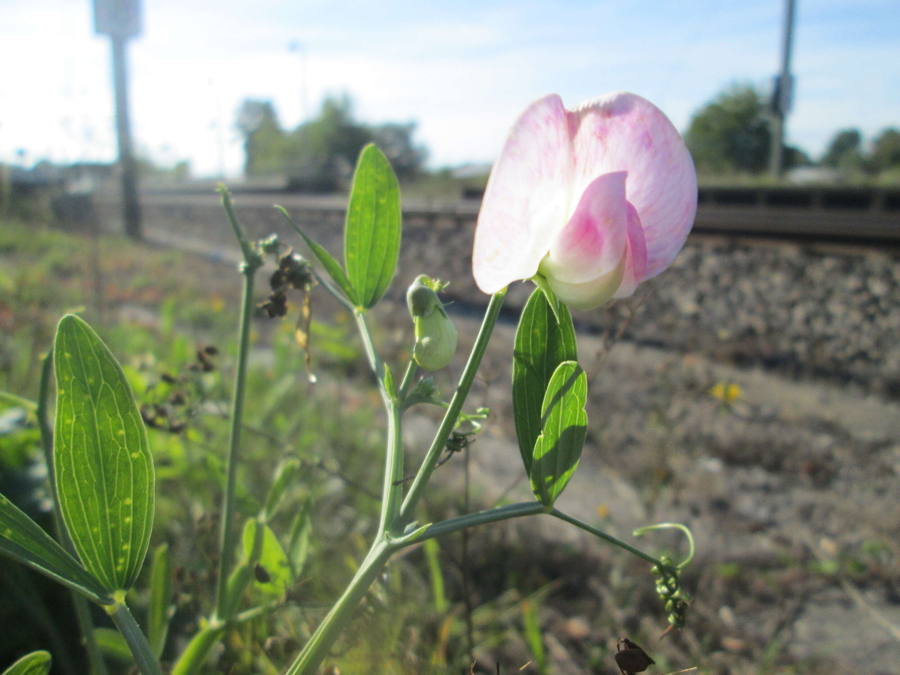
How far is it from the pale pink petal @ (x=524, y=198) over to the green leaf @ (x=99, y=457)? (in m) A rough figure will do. Roughly 0.06 metres.
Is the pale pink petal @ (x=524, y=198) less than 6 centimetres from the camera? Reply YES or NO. NO
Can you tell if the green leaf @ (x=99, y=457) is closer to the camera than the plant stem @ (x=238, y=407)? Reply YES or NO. YES
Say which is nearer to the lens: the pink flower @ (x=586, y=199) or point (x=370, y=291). The pink flower @ (x=586, y=199) is nearer.
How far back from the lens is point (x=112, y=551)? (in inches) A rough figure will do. Approximately 4 inches.
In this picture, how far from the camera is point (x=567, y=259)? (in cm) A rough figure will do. Somewhere near 9 centimetres.
